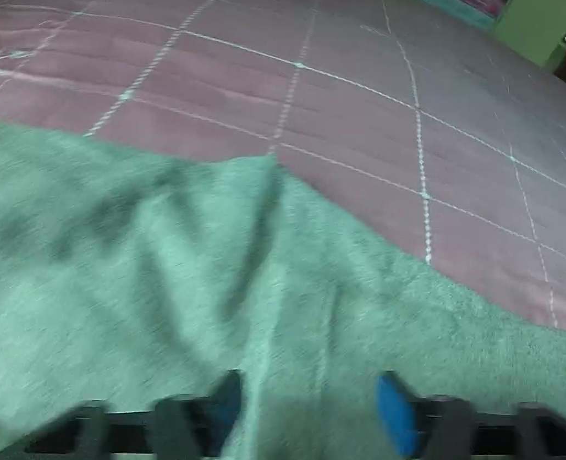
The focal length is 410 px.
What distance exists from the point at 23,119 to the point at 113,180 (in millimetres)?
154

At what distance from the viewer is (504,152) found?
505 millimetres

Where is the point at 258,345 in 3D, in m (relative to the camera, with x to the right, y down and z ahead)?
(-0.014, 0.065, 0.226)

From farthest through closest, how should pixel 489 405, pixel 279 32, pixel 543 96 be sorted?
pixel 543 96
pixel 279 32
pixel 489 405

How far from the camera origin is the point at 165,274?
9.29 inches

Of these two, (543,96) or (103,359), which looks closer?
(103,359)

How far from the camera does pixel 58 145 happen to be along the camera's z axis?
265 millimetres

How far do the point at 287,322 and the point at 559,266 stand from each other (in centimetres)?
34.4

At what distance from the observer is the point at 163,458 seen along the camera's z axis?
2.80 inches

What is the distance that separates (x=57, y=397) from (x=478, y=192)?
43.4 cm

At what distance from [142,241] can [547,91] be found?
1135 millimetres

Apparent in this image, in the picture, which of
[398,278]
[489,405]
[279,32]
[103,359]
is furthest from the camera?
[279,32]

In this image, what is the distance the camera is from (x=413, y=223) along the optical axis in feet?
1.165

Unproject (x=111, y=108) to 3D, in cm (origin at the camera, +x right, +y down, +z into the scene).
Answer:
(-15.9, -11.6, 34.9)

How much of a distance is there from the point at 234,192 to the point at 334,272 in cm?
8.9

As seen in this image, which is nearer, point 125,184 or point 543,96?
point 125,184

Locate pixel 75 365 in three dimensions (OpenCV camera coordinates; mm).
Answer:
(-108, 65, 183)

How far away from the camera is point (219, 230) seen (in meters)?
0.265

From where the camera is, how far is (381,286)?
28.4 centimetres

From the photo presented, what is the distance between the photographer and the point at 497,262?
1.170 ft

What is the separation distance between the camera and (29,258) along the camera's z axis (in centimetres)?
20.8

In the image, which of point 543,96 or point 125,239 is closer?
point 125,239

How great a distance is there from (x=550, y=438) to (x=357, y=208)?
28.2cm
